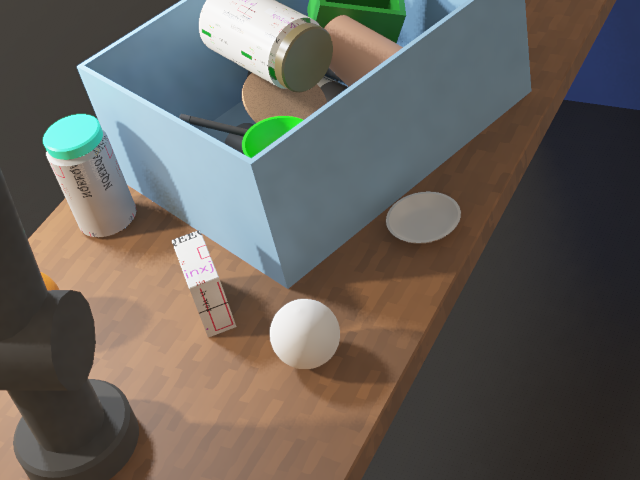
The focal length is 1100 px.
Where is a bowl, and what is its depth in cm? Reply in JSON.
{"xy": [423, 217], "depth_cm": 118.2}
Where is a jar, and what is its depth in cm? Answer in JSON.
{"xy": [268, 41], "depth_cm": 116.2}
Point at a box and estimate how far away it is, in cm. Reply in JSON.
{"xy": [204, 283], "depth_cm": 107.1}
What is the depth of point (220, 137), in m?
1.36
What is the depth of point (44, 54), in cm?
345.8
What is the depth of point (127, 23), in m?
3.50
